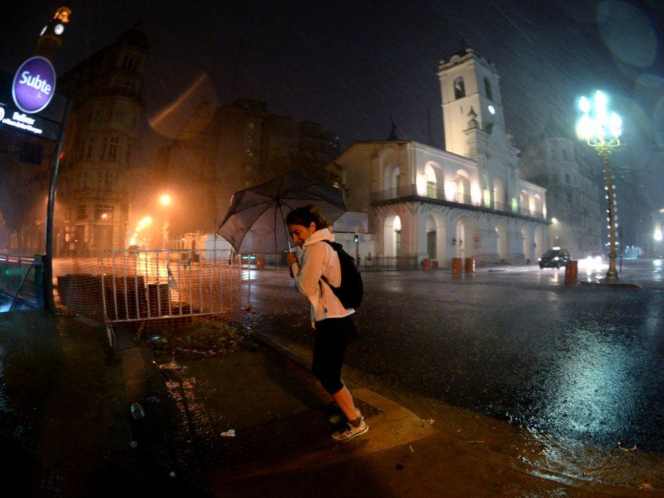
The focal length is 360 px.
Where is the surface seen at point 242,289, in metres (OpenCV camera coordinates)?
(-3.07, 1.40, 12.41)

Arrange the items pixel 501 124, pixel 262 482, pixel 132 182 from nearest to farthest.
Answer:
pixel 262 482
pixel 501 124
pixel 132 182

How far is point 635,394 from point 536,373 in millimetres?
890

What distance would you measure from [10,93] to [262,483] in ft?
24.5

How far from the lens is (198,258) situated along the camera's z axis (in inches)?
335

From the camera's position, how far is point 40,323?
539 centimetres

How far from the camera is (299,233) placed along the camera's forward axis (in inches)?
109

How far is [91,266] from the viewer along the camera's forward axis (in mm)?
7889

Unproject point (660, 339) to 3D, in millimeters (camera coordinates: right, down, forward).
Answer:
(5125, 1405, 5300)

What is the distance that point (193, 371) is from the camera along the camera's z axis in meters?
4.03

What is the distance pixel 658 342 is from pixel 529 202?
44056mm

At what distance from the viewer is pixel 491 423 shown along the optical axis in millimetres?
2863

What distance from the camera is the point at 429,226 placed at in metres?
36.6

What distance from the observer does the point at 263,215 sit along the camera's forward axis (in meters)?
5.03

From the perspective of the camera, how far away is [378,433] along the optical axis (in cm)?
254

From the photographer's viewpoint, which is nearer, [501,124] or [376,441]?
[376,441]

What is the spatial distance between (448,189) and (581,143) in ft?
121

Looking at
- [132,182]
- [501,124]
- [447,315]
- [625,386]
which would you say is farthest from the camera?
[132,182]

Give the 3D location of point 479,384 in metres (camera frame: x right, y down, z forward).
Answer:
(1.57, 1.44, 3.70)

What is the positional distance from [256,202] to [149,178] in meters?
62.8

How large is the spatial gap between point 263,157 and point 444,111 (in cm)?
2461

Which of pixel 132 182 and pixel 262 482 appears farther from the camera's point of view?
pixel 132 182

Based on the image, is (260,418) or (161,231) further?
(161,231)
